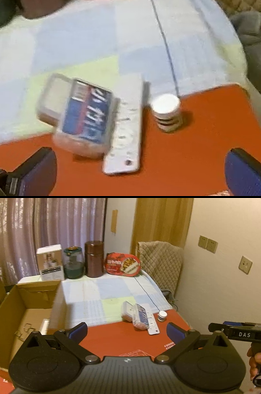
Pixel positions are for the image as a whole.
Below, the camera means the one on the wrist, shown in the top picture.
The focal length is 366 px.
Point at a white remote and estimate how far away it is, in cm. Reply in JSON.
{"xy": [126, 131], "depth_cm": 41.1}
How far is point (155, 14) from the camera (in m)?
0.62
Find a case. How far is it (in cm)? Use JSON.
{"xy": [79, 114], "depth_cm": 40.1}
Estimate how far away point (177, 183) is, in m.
0.36
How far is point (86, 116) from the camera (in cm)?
40.3
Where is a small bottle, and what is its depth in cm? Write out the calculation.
Position in the image: (167, 112)
Edge pixels: (164, 94), (168, 132)
Size in pixels = sqrt((168 - 164)^2 + (132 - 94)^2) = 38 px
Real size ≈ 4.4 cm
Depth = focal length * real size / size in pixels = 366 * 4.4 / 38 = 42.4 cm
